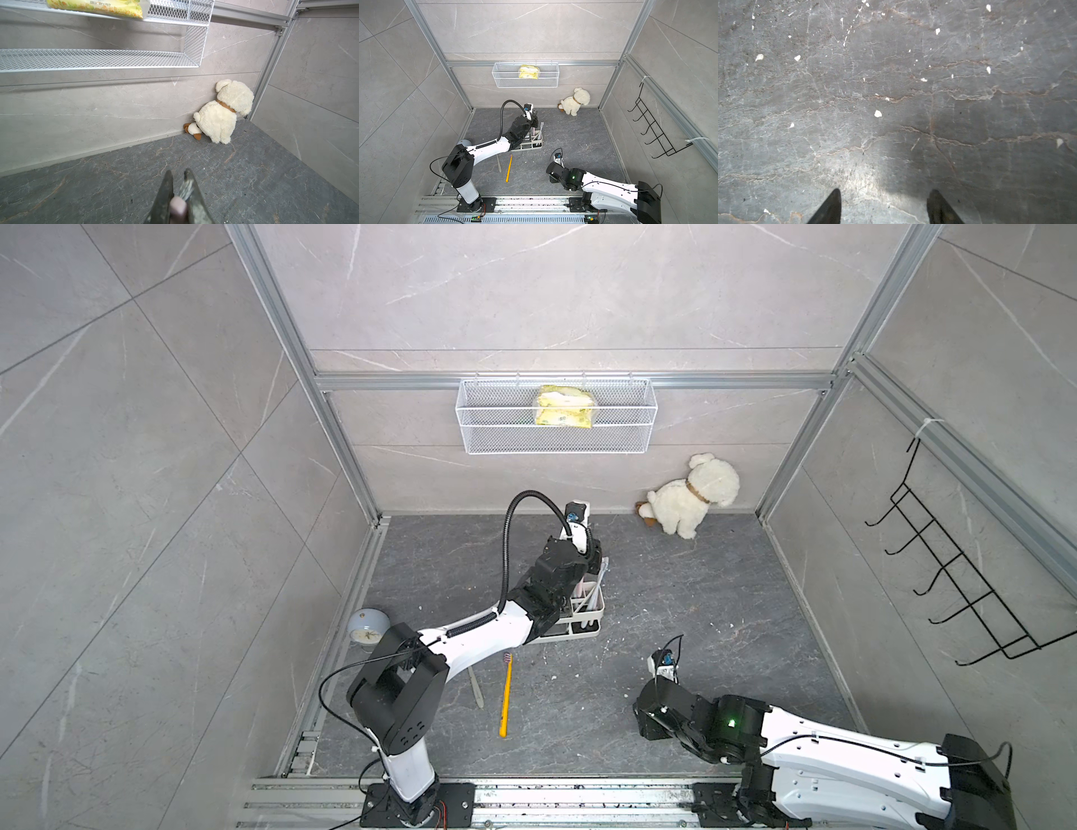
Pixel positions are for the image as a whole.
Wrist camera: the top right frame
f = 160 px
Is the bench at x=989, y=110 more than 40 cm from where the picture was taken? no
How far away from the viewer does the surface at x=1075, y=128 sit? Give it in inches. Around 5.7 in.
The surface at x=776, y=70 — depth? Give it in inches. Its depth is about 7.0 in.
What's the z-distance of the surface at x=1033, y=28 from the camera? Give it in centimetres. 15.1 cm or so.
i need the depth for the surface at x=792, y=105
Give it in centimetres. The depth is 17.3 cm.
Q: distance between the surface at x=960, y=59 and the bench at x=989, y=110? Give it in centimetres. Roughly 5.2 cm.
